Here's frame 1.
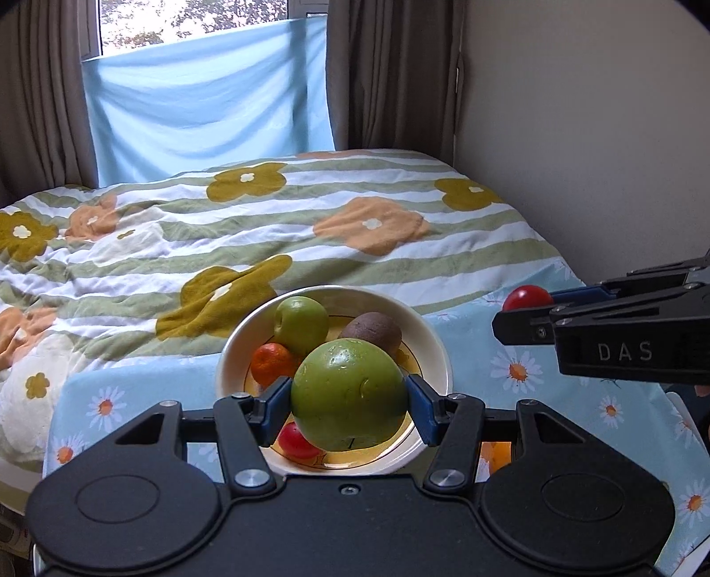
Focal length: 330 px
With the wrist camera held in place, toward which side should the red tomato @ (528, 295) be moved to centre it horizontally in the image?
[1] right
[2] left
[2]
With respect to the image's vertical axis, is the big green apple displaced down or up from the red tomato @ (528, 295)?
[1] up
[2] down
[2]
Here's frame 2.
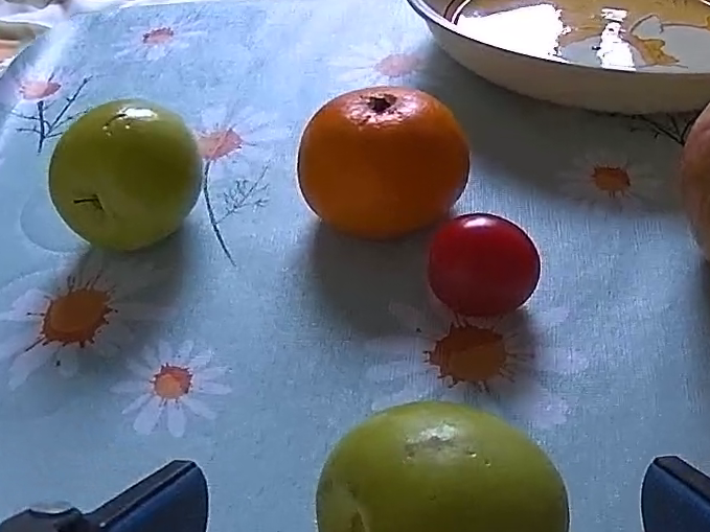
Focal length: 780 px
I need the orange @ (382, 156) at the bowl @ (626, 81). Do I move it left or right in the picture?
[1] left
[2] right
[2]
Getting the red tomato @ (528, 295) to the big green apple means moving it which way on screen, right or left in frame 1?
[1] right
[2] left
[2]
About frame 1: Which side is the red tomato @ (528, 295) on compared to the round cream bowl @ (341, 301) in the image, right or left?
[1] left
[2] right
[2]
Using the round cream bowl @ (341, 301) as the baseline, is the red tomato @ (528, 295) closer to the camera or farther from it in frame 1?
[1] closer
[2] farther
[1]
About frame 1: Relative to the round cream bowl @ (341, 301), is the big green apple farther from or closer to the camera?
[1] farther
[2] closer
[2]
